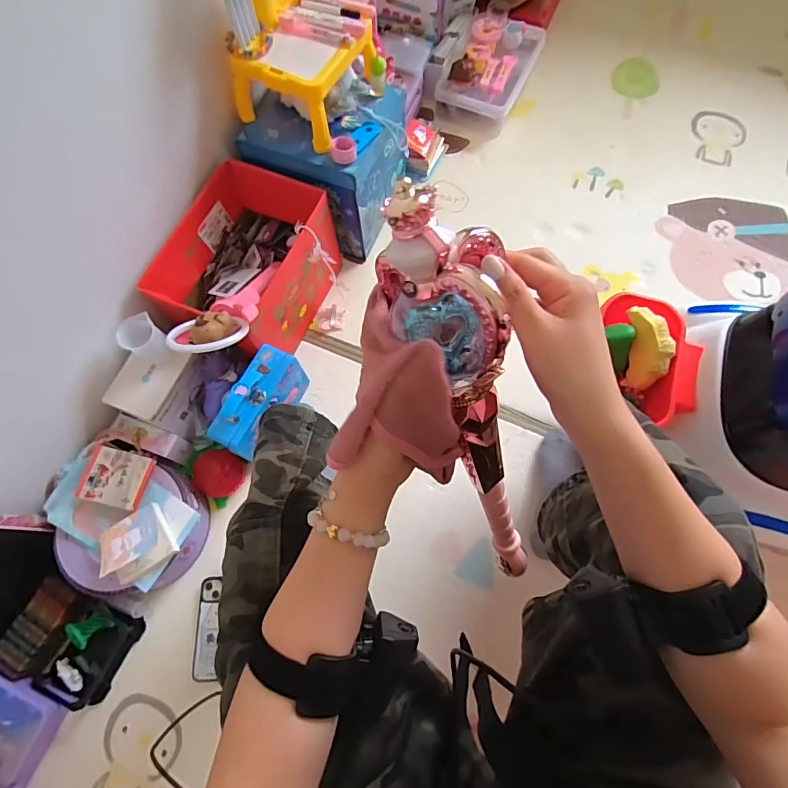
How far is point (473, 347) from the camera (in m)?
0.292
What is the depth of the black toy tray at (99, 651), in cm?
71.0
